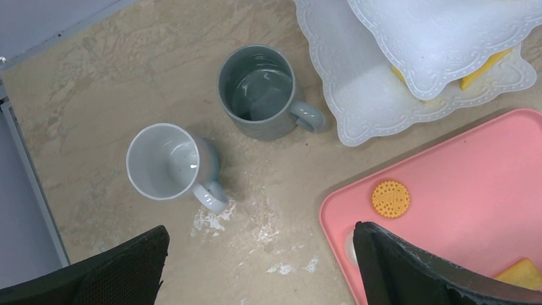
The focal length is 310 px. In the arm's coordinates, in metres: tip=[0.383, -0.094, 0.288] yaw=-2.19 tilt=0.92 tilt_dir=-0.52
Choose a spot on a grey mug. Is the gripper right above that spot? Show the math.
Grey mug: at (265, 107)
Going straight down, the gripper lands at: (301, 212)
Error right in the image ≈ -0.048 m
Error up in the image ≈ 0.141 m
Image right, in the arm's axes = (cos(yaw), sin(yaw)) = (cos(-2.19), sin(-2.19)) = (-0.580, -0.814)
Image up, in the arm's axes = (-sin(yaw), cos(yaw)) = (0.814, -0.580)
Move = error right · image right + error up · image up = -0.048 · (-0.580, -0.814) + 0.141 · (0.814, -0.580) = (0.143, -0.043) m
New position = tip + move = (0.383, -0.094) + (0.143, -0.043) = (0.526, -0.137) m
Distance to move = √(0.143² + (-0.043)²) = 0.149 m
Lined up (within 0.02 m)? 0.149 ≥ 0.02, so no
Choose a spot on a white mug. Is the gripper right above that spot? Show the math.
White mug: at (172, 158)
Going straight down, the gripper lands at: (301, 212)
Error right in the image ≈ -0.178 m
Error up in the image ≈ 0.074 m
Image right, in the arm's axes = (cos(yaw), sin(yaw)) = (cos(-2.19), sin(-2.19)) = (-0.580, -0.814)
Image up, in the arm's axes = (-sin(yaw), cos(yaw)) = (0.814, -0.580)
Move = error right · image right + error up · image up = -0.178 · (-0.580, -0.814) + 0.074 · (0.814, -0.580) = (0.163, 0.102) m
New position = tip + move = (0.383, -0.094) + (0.163, 0.102) = (0.546, 0.008) m
Distance to move = √(0.163² + 0.102²) = 0.192 m
Lined up (within 0.02 m)? 0.192 ≥ 0.02, so no
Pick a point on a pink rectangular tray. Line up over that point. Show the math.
Pink rectangular tray: at (493, 183)
Going straight down, the gripper lands at: (301, 212)
Error right in the image ≈ 0.243 m
Error up in the image ≈ 0.040 m
Image right, in the arm's axes = (cos(yaw), sin(yaw)) = (cos(-2.19), sin(-2.19)) = (-0.580, -0.814)
Image up, in the arm's axes = (-sin(yaw), cos(yaw)) = (0.814, -0.580)
Move = error right · image right + error up · image up = 0.243 · (-0.580, -0.814) + 0.040 · (0.814, -0.580) = (-0.108, -0.221) m
New position = tip + move = (0.383, -0.094) + (-0.108, -0.221) = (0.275, -0.315) m
Distance to move = √((-0.108)² + (-0.221)²) = 0.246 m
Lined up before moving (within 0.02 m)? 0.246 ≥ 0.02, so no
